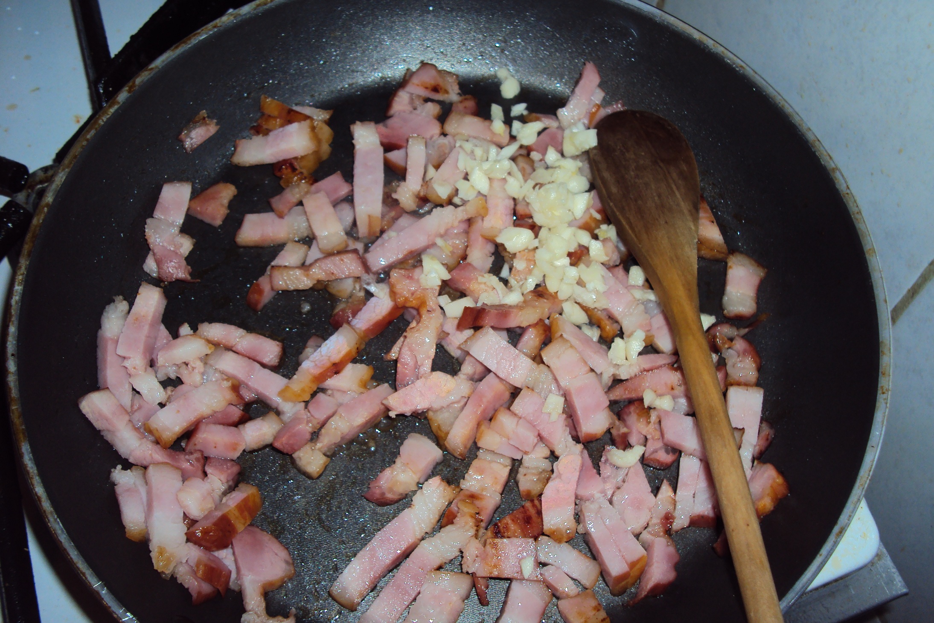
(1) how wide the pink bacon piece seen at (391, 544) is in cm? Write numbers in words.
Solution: One centimetre.
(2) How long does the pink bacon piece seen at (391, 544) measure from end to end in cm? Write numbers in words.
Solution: Five centimetres.
